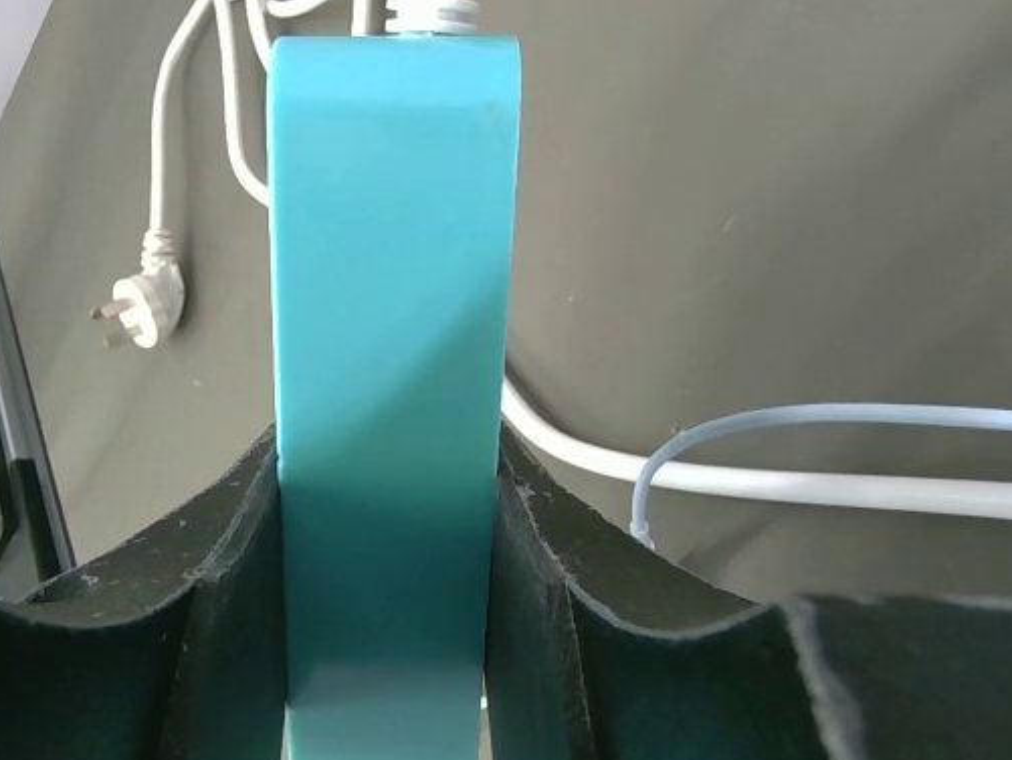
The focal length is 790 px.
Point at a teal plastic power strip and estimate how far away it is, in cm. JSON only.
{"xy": [394, 130], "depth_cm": 9.4}
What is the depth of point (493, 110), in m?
0.094
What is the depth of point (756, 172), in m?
0.208
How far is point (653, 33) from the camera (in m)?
0.237
